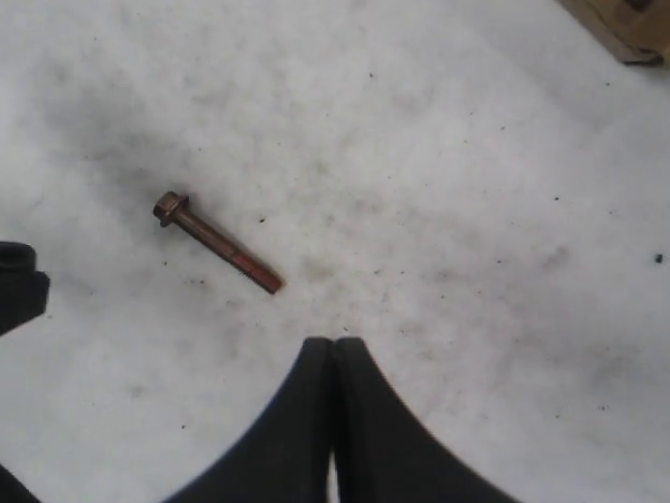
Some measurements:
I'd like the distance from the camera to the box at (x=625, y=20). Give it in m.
0.194 metres.
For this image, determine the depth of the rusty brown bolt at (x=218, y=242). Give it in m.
The rusty brown bolt at (x=218, y=242) sits about 0.274 metres away.
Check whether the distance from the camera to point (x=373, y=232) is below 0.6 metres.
yes
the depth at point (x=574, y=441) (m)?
Maybe 0.270 metres.
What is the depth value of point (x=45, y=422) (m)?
It's about 0.340 metres away.
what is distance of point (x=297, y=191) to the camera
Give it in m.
I'd estimate 0.264 metres.
